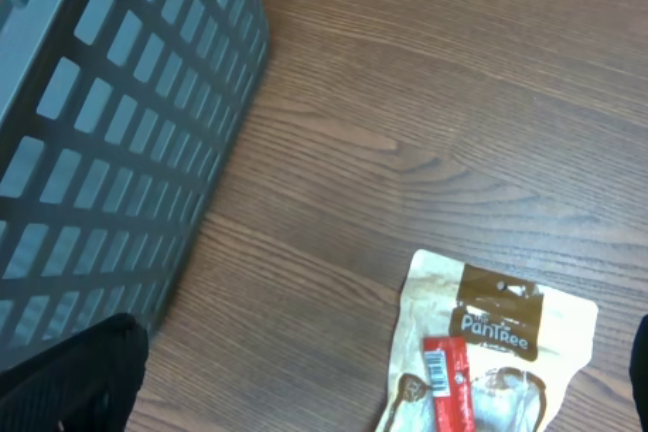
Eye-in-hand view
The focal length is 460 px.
Lateral offset direction of the barcode @ (433,356) relative to the TCP: left or right?
Right

Relative to my fingertips, how far to the side is the snack bag @ (494,332)?
9.0 centimetres to the right

Is moving up or moving down in the wrist cam view what aims the gripper at the barcode @ (433,356)?
Down

Distance the end effector must still advance to draw level with the snack bag @ (494,332)?
About 20.3 centimetres

how far do the fingers have to go forward to get to the barcode @ (433,356)
About 19.2 centimetres

